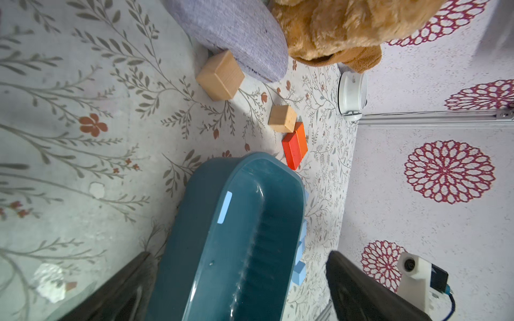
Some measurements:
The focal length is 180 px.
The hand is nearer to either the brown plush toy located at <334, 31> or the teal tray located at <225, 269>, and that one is the teal tray.
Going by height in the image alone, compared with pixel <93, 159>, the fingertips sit lower.
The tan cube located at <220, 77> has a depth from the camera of 16.2cm.
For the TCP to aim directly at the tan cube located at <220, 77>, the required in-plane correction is 2.2cm to the left and 7.6cm up.
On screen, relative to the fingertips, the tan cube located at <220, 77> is higher.
